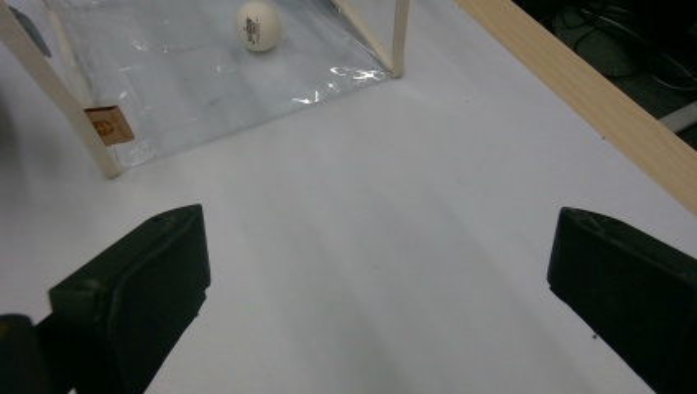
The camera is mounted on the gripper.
Tell me how far into the scene the small brown label at pixel <106, 125> sits, measured from the camera. [metres]
0.216
How wide do my fingers need to spread to hold the small brown label at pixel <106, 125> in metres?
0.018
From where this photo was taken, how far away is the bag at pixel <189, 74> in metres?
0.302
Distance between the bag at pixel <189, 74> and the small brown label at pixel <106, 125> please
[metres]
0.106
